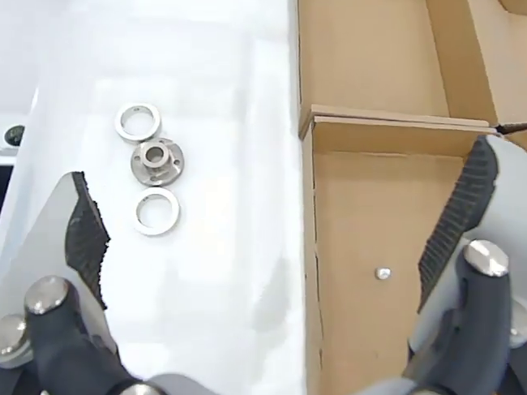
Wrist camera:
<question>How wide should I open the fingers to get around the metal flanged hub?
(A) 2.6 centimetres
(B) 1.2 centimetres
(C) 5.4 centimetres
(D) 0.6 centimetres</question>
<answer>C</answer>
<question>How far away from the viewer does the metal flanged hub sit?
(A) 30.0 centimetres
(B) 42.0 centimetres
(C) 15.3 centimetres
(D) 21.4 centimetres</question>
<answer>B</answer>
